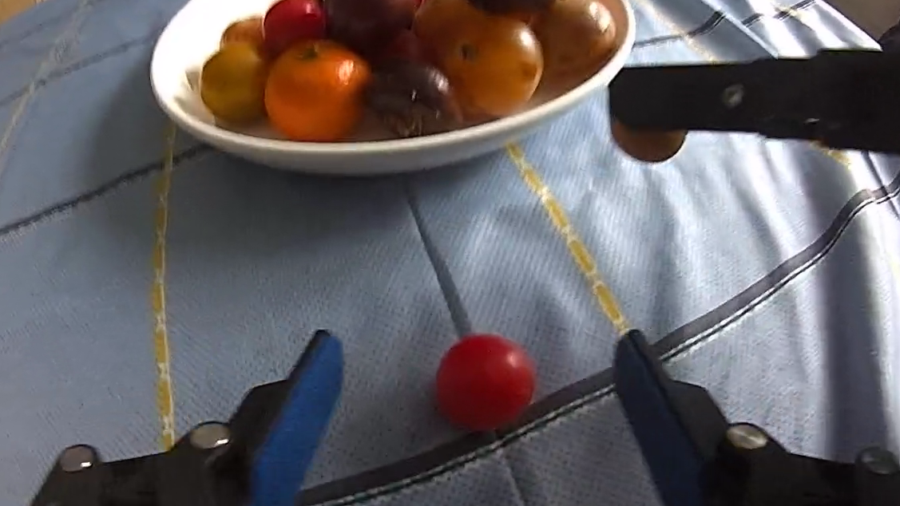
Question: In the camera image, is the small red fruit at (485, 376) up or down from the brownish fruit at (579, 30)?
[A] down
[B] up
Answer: [A] down

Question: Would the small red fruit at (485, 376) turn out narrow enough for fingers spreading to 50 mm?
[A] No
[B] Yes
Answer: [B] Yes

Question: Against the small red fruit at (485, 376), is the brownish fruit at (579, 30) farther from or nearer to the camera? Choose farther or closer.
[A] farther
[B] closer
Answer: [A] farther

